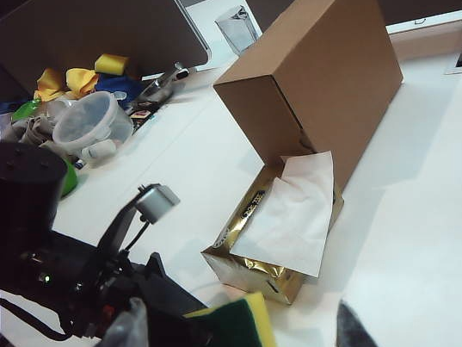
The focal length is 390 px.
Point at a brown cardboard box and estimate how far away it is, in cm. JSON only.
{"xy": [318, 79], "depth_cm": 41.9}
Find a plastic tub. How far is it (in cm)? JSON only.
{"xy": [90, 122], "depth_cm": 92.6}
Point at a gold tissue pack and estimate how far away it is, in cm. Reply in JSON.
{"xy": [267, 251], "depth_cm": 37.0}
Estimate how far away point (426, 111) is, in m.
0.51
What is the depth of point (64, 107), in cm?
107.0
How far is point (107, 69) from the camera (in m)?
1.10
